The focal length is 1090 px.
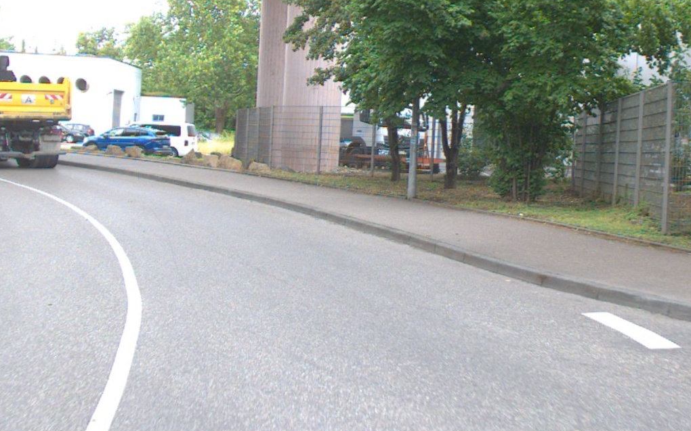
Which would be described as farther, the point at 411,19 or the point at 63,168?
the point at 63,168

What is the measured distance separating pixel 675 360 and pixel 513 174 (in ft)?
52.3

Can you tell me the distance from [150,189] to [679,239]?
1572 cm

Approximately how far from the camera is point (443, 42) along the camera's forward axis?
2148 centimetres

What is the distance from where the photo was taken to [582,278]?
10649mm

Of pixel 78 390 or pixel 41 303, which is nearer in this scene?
pixel 78 390

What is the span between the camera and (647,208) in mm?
17780

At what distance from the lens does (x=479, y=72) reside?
2178 centimetres

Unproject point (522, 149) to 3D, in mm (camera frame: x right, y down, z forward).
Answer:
(3739, -1326, 22932)

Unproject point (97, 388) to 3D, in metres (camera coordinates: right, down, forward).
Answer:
(-1.50, 1.00, 6.86)

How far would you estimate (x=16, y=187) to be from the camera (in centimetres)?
2734

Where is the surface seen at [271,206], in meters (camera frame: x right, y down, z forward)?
(-1.49, -0.20, 22.29)

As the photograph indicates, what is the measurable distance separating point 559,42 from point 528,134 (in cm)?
305

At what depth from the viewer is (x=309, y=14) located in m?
29.8

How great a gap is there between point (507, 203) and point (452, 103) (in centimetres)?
221

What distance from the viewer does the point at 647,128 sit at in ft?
60.3

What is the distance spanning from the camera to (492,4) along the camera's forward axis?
68.9 ft

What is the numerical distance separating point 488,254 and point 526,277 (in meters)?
1.45

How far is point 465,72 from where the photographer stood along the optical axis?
2176 centimetres

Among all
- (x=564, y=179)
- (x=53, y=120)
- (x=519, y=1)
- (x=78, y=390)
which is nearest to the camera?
(x=78, y=390)

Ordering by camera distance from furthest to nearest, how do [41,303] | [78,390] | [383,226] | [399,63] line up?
[399,63], [383,226], [41,303], [78,390]

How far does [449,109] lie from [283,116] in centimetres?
2077

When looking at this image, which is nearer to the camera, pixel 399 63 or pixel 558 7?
pixel 558 7
